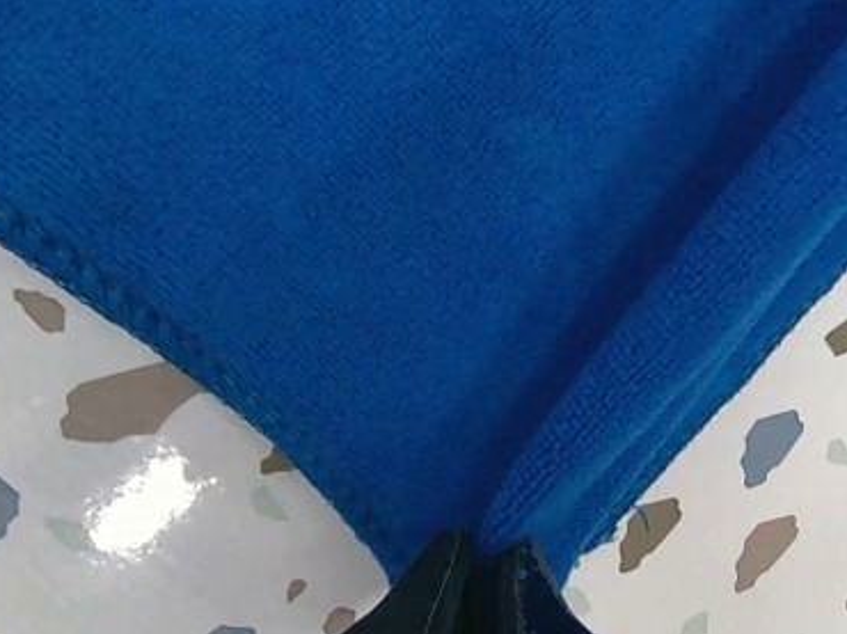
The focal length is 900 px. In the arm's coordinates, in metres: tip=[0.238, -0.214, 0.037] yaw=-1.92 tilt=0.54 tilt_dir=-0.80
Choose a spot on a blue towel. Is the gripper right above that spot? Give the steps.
Blue towel: pixel (475, 122)
Spot straight below the gripper: (471, 519)
Error right in the image ≈ 0.002 m
Error up in the image ≈ 0.068 m
Image right, in the arm's axes = (cos(yaw), sin(yaw)) = (cos(-1.92), sin(-1.92)) = (-0.342, -0.940)
Image up, in the arm's axes = (-sin(yaw), cos(yaw)) = (0.940, -0.342)
Move = error right × image right + error up × image up = 0.002 × (-0.342, -0.940) + 0.068 × (0.940, -0.342) = (0.063, -0.025) m
Goal = tip + move = (0.238, -0.214) + (0.063, -0.025) = (0.301, -0.239) m
Length of the move = √(0.063² + (-0.025)²) = 0.068 m
Lined up (within 0.02 m)? 0.068 ≥ 0.02, so no
